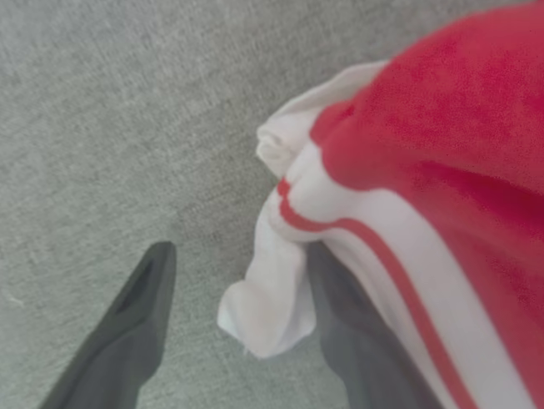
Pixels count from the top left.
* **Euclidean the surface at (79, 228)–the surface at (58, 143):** 1 inch
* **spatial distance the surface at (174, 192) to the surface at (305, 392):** 3 inches
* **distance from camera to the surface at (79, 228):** 5 inches
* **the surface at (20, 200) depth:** 5 inches
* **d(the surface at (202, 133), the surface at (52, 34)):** 2 inches
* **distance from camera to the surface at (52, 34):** 4 inches
